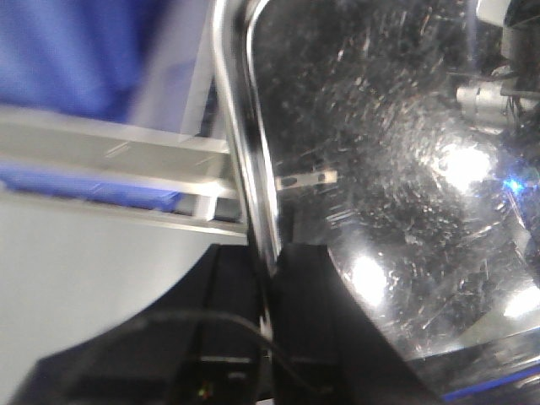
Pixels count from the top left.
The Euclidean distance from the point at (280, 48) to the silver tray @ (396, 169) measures six centimetres.
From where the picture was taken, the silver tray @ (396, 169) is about fifteen centimetres away.
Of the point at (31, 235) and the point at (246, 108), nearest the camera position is the point at (246, 108).
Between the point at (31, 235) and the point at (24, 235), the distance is two centimetres.
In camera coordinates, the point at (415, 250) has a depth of sixteen centimetres.
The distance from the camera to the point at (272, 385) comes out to nine centimetres.
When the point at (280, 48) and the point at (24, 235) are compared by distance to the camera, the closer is the point at (280, 48).
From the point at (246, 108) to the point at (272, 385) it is eight centimetres.
